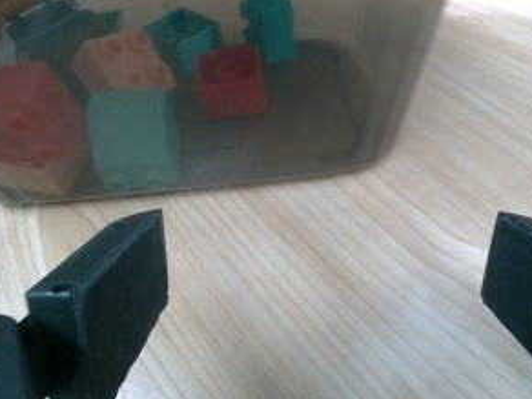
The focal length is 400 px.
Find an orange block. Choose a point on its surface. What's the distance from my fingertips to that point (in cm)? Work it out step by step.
Where the fingertips would meet: pixel (316, 237), depth: about 11.2 cm
Orange block: pixel (117, 64), depth: about 12.5 cm
Forward = object depth - fingertip depth = 12.5 - 11.2 = 1.3 cm
Right of the fingertips: about -6.2 cm
Down from the fingertips: about -5.4 cm
Straight-line distance = sqrt(forward^2 + right^2 + down^2) = sqrt(1.3^2 + (-6.2)^2 + (-5.4)^2) = 8.3 cm
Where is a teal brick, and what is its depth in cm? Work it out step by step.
Position in the image: (270, 24)
Opposite edges: (245, 31), (294, 27)
Span in pixels = sqrt((294 - 245)^2 + (31 - 27)^2) = 49 px
Actual span: about 1.5 cm
Distance = focal length * actual span / span in pixels = 400 * 1.5 / 49 = 12.2 cm
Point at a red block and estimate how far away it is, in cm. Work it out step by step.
Position in the image: (230, 73)
Opposite edges: (197, 87), (263, 79)
Span in pixels = sqrt((263 - 197)^2 + (87 - 79)^2) = 66 px
Actual span: about 2.2 cm
Distance = focal length * actual span / span in pixels = 400 * 2.2 / 66 = 13.3 cm
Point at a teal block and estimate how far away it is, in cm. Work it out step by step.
Position in the image: (132, 121)
Opposite edges: (91, 144), (178, 135)
Span in pixels = sqrt((178 - 91)^2 + (144 - 135)^2) = 87 px
Actual span: about 3.4 cm
Distance = focal length * actual span / span in pixels = 400 * 3.4 / 87 = 15.6 cm
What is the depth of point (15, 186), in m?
0.167
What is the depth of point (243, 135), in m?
0.155
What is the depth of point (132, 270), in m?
0.076
